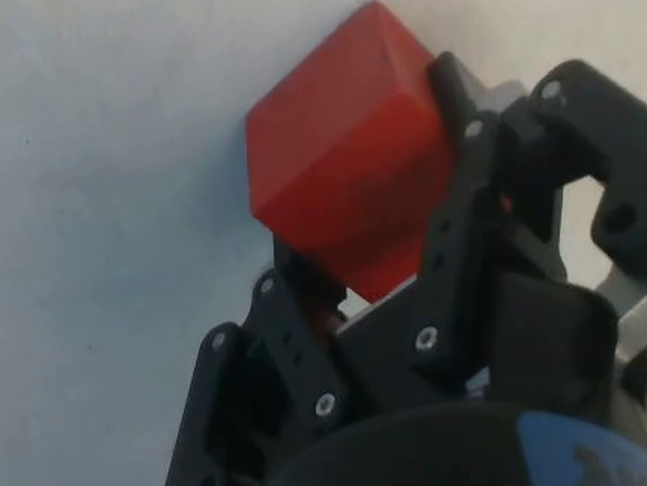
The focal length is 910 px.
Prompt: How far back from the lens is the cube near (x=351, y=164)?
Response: 22.2 cm

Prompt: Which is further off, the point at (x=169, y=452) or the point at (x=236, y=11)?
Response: the point at (x=169, y=452)

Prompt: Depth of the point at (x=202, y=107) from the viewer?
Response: 26.2 cm

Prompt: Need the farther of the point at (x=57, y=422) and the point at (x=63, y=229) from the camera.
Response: the point at (x=57, y=422)

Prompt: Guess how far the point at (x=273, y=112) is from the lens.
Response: 26.1 cm

